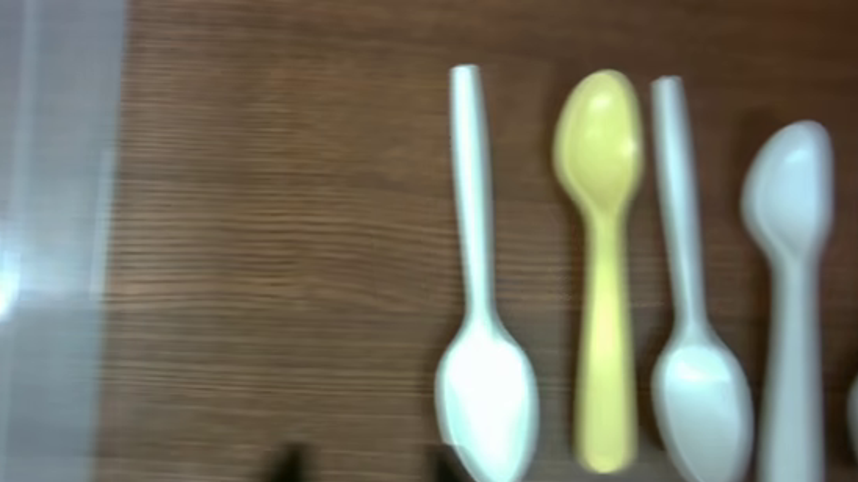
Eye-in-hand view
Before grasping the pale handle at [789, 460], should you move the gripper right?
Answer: yes
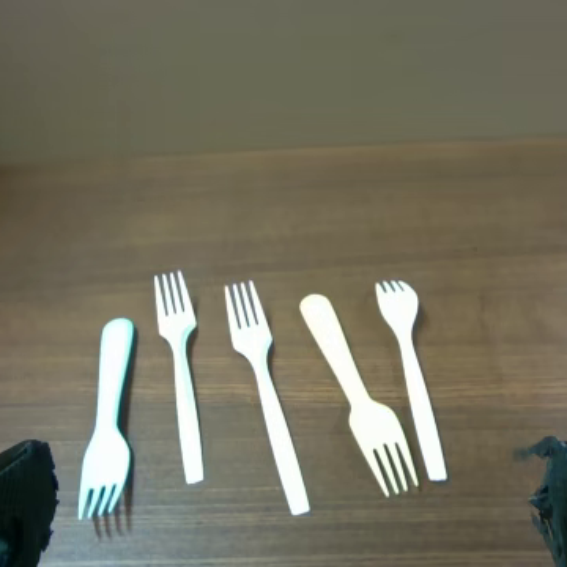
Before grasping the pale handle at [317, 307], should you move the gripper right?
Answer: yes
